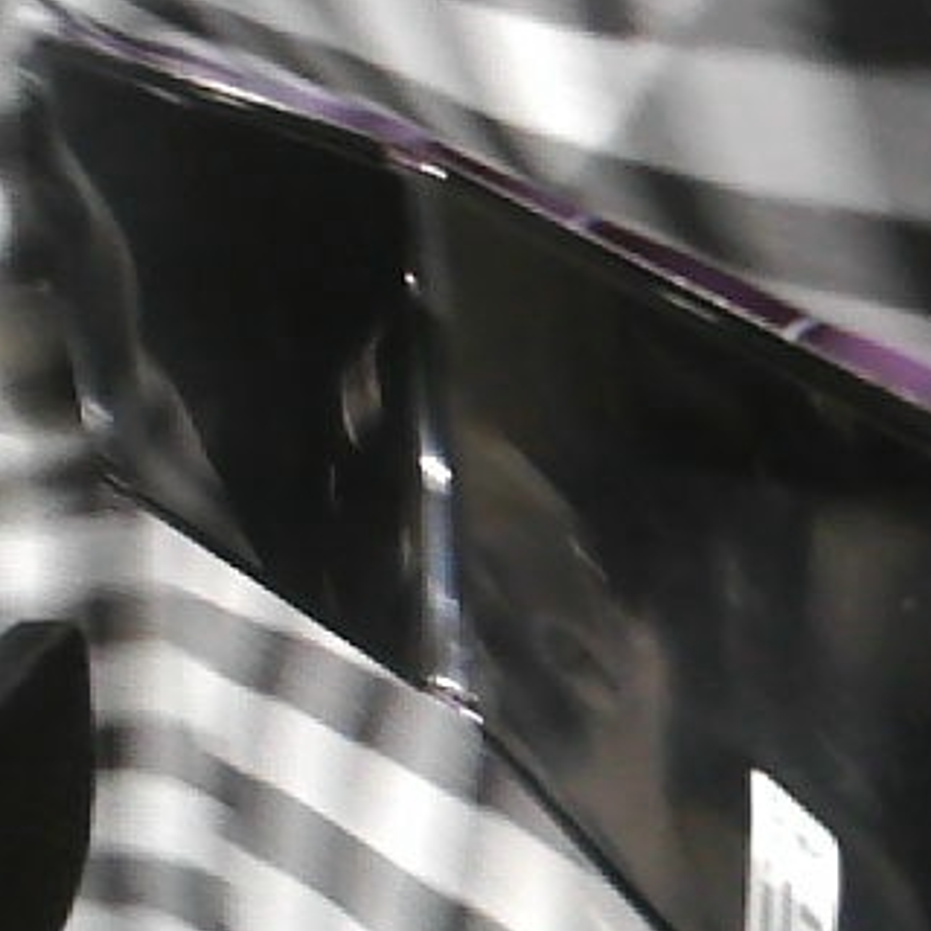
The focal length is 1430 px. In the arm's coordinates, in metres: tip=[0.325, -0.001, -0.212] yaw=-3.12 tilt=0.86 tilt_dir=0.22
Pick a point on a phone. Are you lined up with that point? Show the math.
Phone: pixel (586, 586)
Where the gripper would land if it went straight down: (627, 681)
Error right in the image ≈ -0.005 m
Error up in the image ≈ 0.007 m
Image right, in the arm's axes = (cos(yaw), sin(yaw)) = (cos(-3.12), sin(-3.12)) = (-1.000, -0.022)
Image up, in the arm's axes = (-sin(yaw), cos(yaw)) = (0.022, -1.000)
Move = error right × image right + error up × image up = -0.005 × (-1.000, -0.022) + 0.007 × (0.022, -1.000) = (0.005, -0.007) m
Target = tip + move = (0.325, -0.001) + (0.005, -0.007) = (0.330, -0.008) m
Distance to move = √(0.005² + (-0.007)²) = 0.009 m
Lined up (within 0.02 m)? 0.009 < 0.02, so yes
